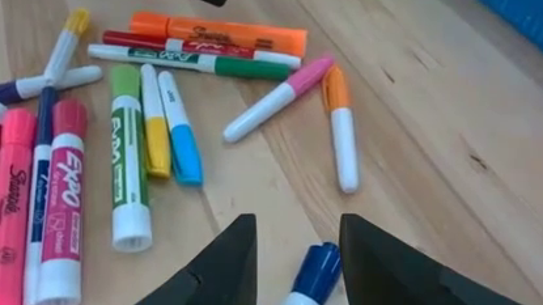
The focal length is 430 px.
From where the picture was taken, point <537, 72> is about 28 cm away.
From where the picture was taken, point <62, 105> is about 24 cm away.
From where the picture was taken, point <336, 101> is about 25 cm away.
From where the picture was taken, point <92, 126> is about 25 cm away.
